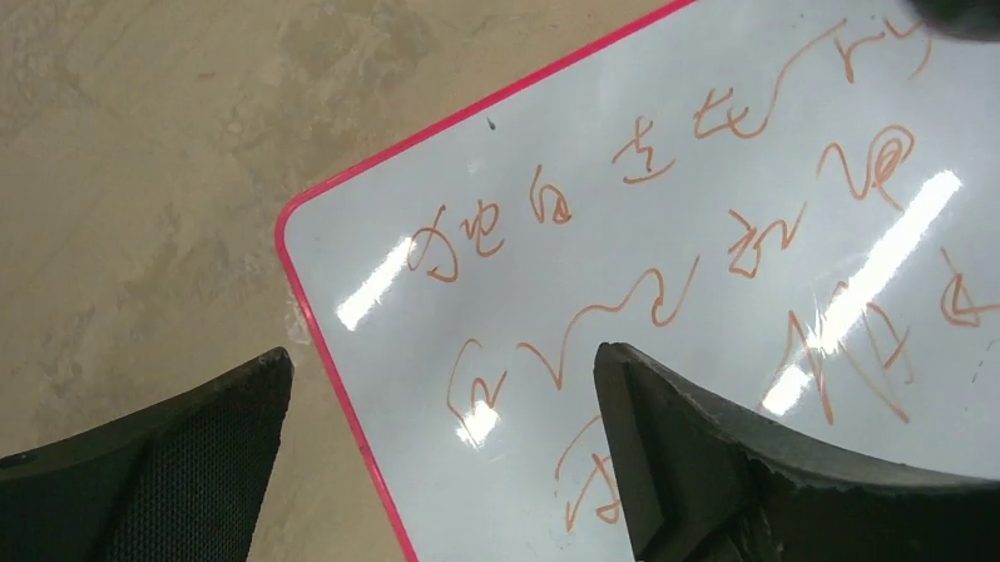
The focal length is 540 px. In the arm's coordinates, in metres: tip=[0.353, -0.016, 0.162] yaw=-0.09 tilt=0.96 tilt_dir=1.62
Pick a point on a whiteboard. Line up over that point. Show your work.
Whiteboard: pixel (713, 198)
Spot straight below the gripper: (515, 337)
Error right in the picture ≈ 0.104 m
Error up in the picture ≈ 0.073 m
Picture right, in the arm's axes = (cos(yaw), sin(yaw)) = (cos(-0.09), sin(-0.09)) = (0.996, -0.090)
Picture up, in the arm's axes = (-sin(yaw), cos(yaw)) = (0.090, 0.996)
Move = error right * picture right + error up * picture up = 0.104 * (0.996, -0.090) + 0.073 * (0.090, 0.996) = (0.110, 0.063) m
Target = tip + move = (0.353, -0.016) + (0.110, 0.063) = (0.463, 0.047) m
Length of the move = sqrt(0.110^2 + 0.063^2) = 0.127 m
Lined up to begin with (within 0.02 m)? 0.127 >= 0.02, so no
